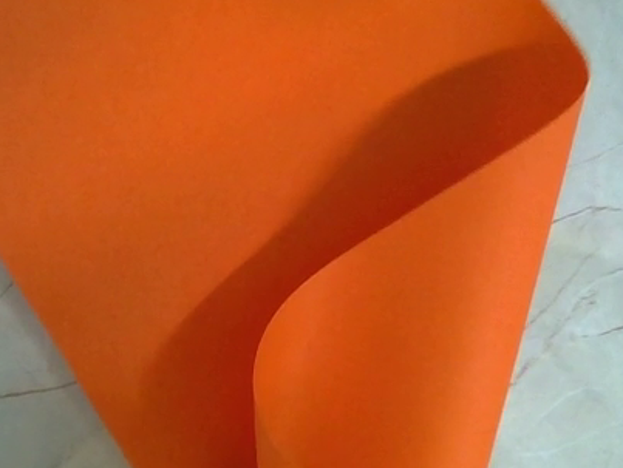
Question: How far does the spot at pixel x=118, y=403 sit from the spot at pixel x=108, y=272? (Unit: cm) Digits only.
Answer: 2.0

Question: How far back from the lens is the spot at pixel x=359, y=215? (Unit: cm) Digits only.
Answer: 10.1

Question: How far is the spot at pixel x=118, y=403 from where the picture was taken? (Unit: cm) Digits only.
Answer: 8.6

Question: Which has the larger depth value, the spot at pixel x=605, y=144 or the spot at pixel x=45, y=187?
Answer: spot at pixel x=605, y=144

Question: If you stretched a string from the spot at pixel x=359, y=215 straight to the spot at pixel x=605, y=144, how long would it be? (Unit: cm) Digits only.
Answer: 5.4

Question: How far does the camera sit from the spot at pixel x=108, y=272? (Unit: cm) Digits only.
Answer: 8.6

Question: Report the depth value at the spot at pixel x=136, y=297. (Unit: cm) Digits only.
Answer: 8.8

